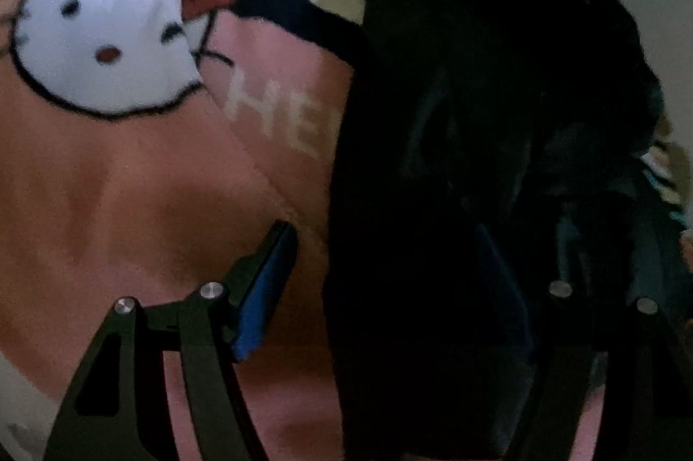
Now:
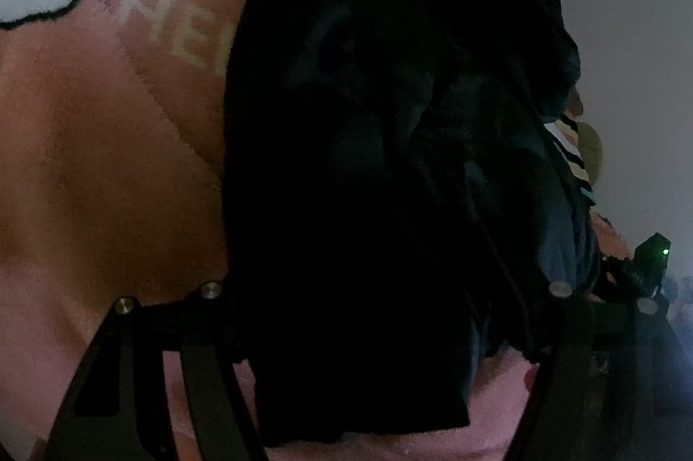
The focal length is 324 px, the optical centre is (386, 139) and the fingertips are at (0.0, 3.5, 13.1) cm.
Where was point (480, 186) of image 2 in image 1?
[574, 242]
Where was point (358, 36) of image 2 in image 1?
[458, 115]
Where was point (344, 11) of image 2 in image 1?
[444, 94]
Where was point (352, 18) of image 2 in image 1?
[451, 99]
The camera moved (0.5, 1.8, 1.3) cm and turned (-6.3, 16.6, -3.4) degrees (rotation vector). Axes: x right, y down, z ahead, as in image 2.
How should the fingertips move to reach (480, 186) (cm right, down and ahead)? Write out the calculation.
In image 1: (574, 242)
Lens distortion: too large to triangulate
Depth by eye ≈ 12.8 cm
Right of the camera ≈ 3.9 cm
Down from the camera ≈ 1.9 cm
From the fingertips = (right, down, depth) - fingertips = (3.9, 1.9, 12.8) - (0.0, 3.5, 13.1) = (3.9, -1.6, -0.3) cm
Is that point where the fingertips would close? maybe
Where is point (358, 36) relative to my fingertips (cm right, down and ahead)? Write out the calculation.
In image 1: (458, 115)
Lens distortion: small
With the camera's turn undone = (458, 115) rotated by (6.3, -16.6, 3.4) degrees = (366, 81)
Disparity in y = 81 - 36 = 45 px
Pixels from centre = 81 - 139 = -58 px
Depth = (focal length * move down - pixels from centre * move ahead) / disparity = (324 * 1.8 - (-58) * 1.3) / 45 = (583.2 - (-75.4)) / 45 = 658.6 / 45 = 14.6 cm
Right of the camera ≈ -1.3 cm
Down from the camera ≈ -4.9 cm
From the fingertips = (right, down, depth) - fingertips = (-1.3, -4.9, 14.6) - (0.0, 3.5, 13.1) = (-1.3, -8.4, 1.5) cm
Is that point where the fingertips would close? no
